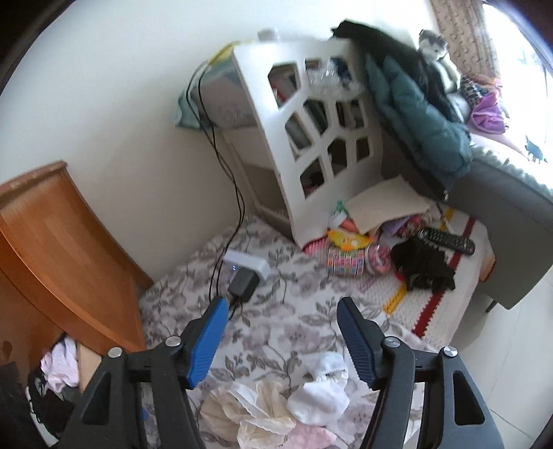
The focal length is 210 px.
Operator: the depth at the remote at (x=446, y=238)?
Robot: ~40.3 centimetres.
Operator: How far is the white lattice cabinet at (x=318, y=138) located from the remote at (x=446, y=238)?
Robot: ~39.5 centimetres.
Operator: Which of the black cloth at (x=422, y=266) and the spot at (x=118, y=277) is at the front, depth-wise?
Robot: The black cloth at (x=422, y=266).
